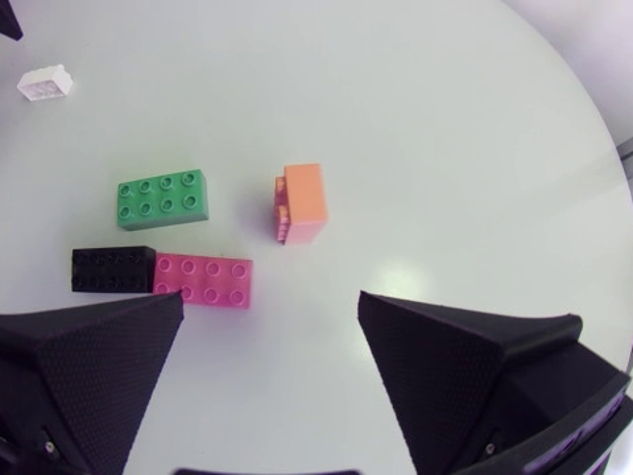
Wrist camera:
- What's the distance from my viewpoint to the spot at (209, 197)?
- 8.0 inches, roughly.
- Given the spot at (152, 189) and the spot at (99, 9), return the one closer to the camera.
- The spot at (152, 189) is closer.
- How do the spot at (90, 180) and the spot at (471, 221) compare, which is closer to the camera?
- The spot at (90, 180), it seems.
- Relative to the camera, is the spot at (157, 149) nearer than the spot at (252, 453)? Write 1 for yes and 0 for no.
- 0
- Straight-line distance, the spot at (90, 180) to the spot at (209, 197)?
- Looks like 4.2 inches.
